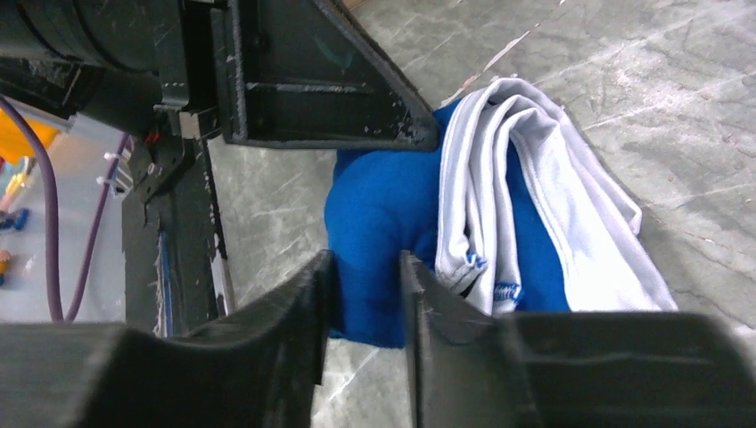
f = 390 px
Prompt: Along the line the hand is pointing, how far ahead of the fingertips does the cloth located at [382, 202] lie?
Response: 12 mm

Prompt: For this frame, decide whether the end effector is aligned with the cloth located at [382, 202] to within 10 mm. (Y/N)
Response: N

